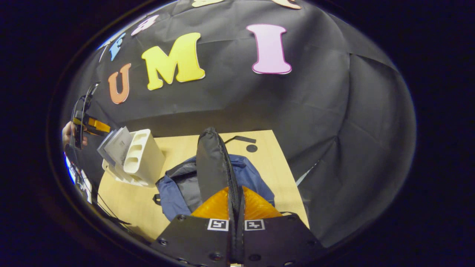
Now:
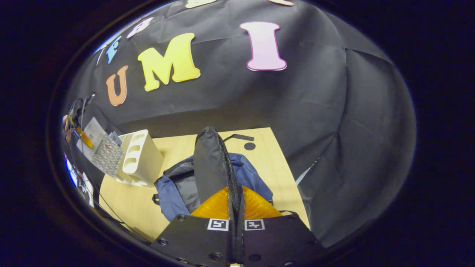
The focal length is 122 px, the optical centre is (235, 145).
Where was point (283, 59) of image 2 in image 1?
[288, 62]
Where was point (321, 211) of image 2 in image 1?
[320, 214]
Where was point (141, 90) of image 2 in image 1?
[144, 89]
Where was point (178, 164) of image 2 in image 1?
[181, 165]
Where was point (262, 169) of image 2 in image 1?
[264, 171]
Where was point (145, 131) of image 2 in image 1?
[147, 130]
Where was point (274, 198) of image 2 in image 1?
[275, 199]
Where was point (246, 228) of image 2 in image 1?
on the gripper
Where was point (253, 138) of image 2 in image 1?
[255, 141]
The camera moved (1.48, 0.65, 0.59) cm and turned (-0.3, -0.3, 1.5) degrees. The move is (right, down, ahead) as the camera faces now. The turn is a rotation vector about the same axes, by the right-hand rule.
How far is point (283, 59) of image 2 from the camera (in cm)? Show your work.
Match in image 1: (288, 62)
Lens distortion: too large to triangulate
Estimated depth: about 37.0 cm
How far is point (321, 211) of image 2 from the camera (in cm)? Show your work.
Match in image 1: (320, 214)
Lens distortion: too large to triangulate
Estimated depth: about 67.7 cm
